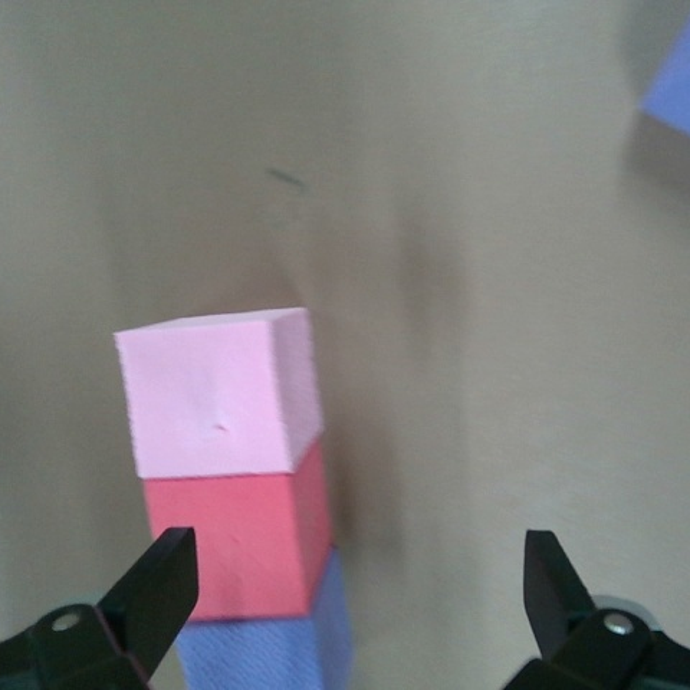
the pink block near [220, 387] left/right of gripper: Left.
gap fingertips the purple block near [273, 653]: 8.8 cm.
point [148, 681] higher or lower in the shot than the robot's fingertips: Lower.
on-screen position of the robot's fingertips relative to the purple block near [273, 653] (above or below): Above.
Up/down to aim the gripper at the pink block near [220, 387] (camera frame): Up.
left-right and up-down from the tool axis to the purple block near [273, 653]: Left 3.8 cm, down 6.2 cm.
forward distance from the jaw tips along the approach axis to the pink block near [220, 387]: 4.8 cm.
